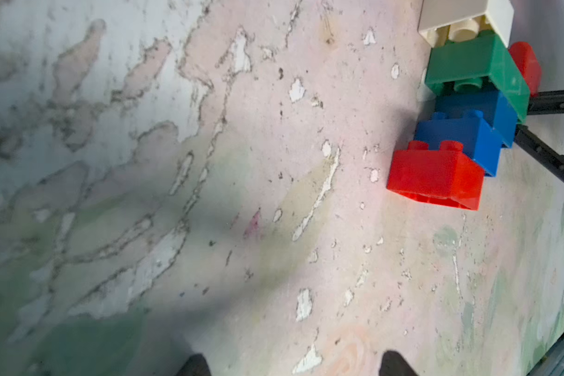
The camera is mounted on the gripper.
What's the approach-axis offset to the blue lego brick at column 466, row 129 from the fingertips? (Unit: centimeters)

Looks like 7.7 centimeters.

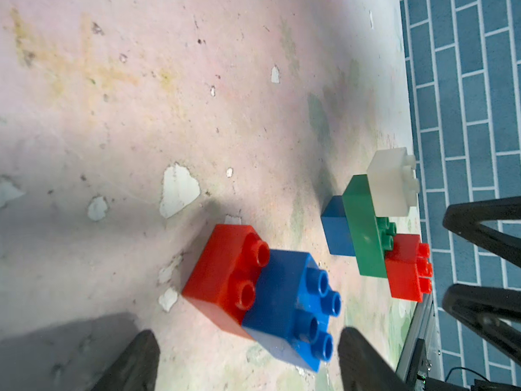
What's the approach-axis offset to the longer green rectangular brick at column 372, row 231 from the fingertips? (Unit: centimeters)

Looks like 9.2 centimeters.

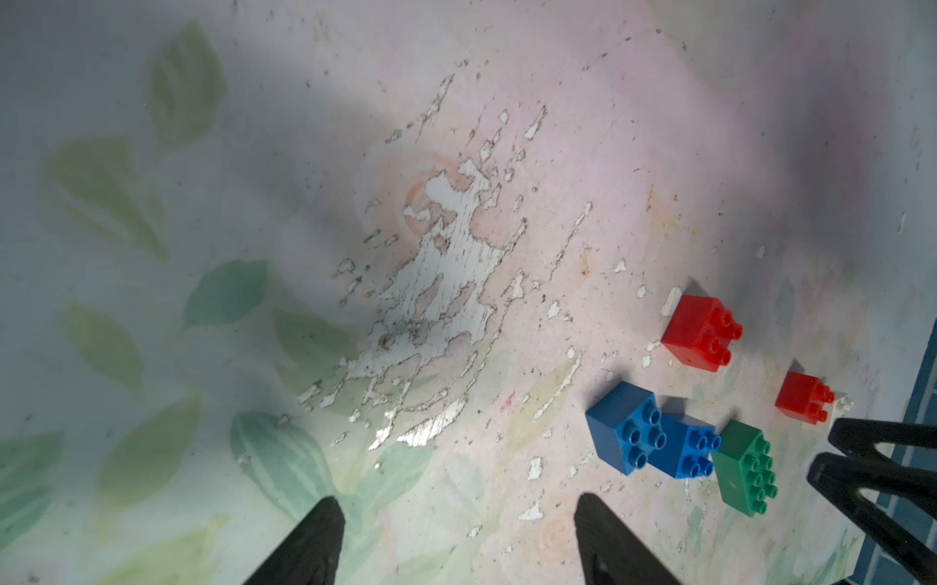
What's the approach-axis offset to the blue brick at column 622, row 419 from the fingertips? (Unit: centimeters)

Looks like 6.2 centimeters.

